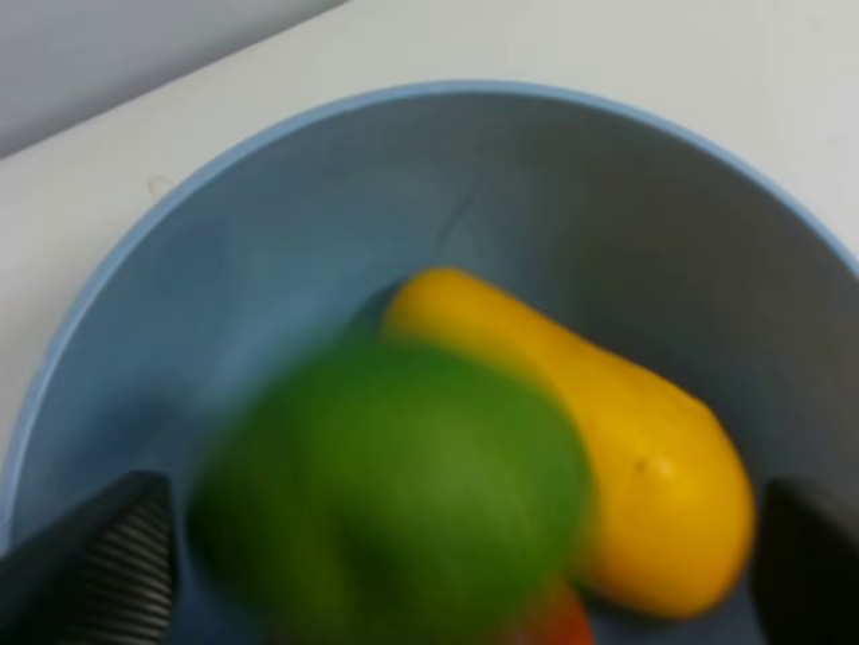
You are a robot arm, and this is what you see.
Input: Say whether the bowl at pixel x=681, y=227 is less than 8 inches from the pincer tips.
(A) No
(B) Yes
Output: B
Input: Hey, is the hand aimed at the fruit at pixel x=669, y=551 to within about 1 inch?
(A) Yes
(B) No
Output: B
